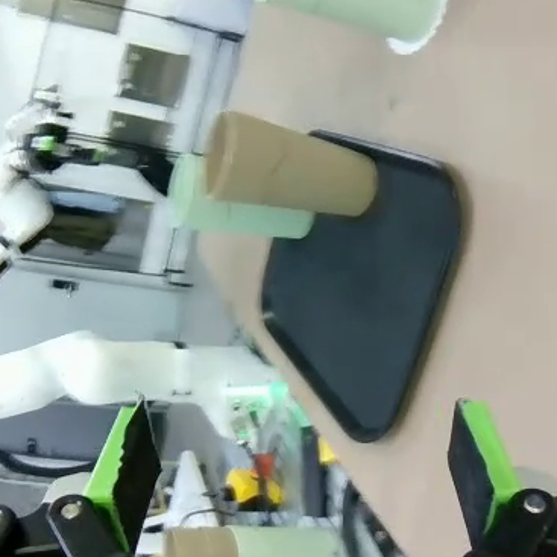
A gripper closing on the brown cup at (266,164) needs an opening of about 3 in.
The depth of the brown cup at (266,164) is 19 in.
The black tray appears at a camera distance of 22 in.
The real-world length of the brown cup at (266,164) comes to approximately 6 in.
